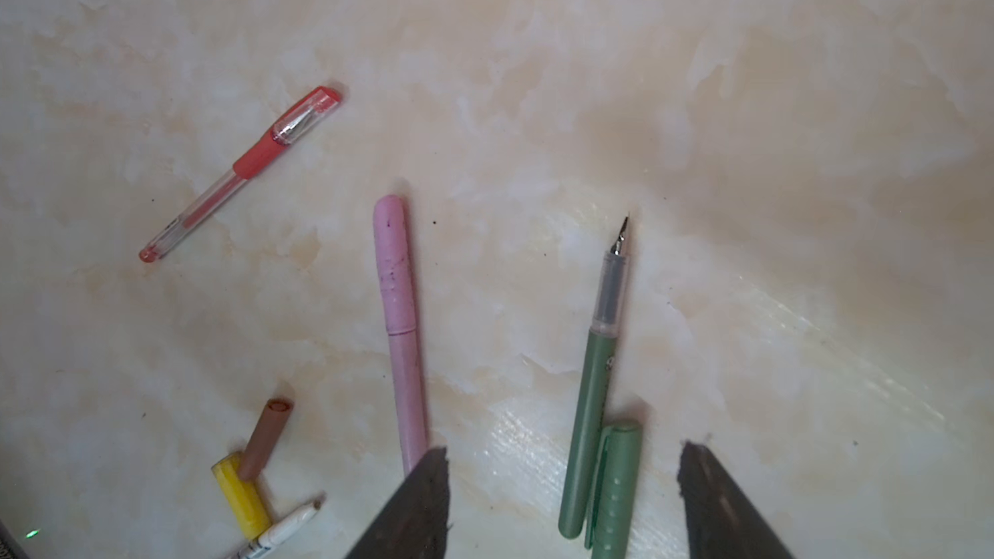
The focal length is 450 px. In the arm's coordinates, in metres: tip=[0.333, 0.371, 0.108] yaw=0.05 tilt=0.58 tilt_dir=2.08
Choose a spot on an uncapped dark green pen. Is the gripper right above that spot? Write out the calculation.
Uncapped dark green pen: pixel (588, 410)
Going straight down, the gripper lands at: (624, 356)
Offset right in the picture: about -0.013 m
Offset up in the picture: about -0.018 m
Picture right, in the arm's axes = (cos(yaw), sin(yaw)) = (cos(0.05), sin(0.05)) = (0.999, 0.050)
Picture up, in the arm's axes = (-sin(yaw), cos(yaw)) = (-0.050, 0.999)
Move = offset right * picture right + offset up * picture up = -0.013 * (0.999, 0.050) + (-0.018) * (-0.050, 0.999) = (-0.012, -0.019) m
Goal = tip + move = (0.333, 0.371) + (-0.012, -0.019) = (0.321, 0.352) m
Distance to move = sqrt((-0.012)^2 + (-0.019)^2) = 0.022 m
Lined up (within 0.02 m)? 0.022 >= 0.02, so no
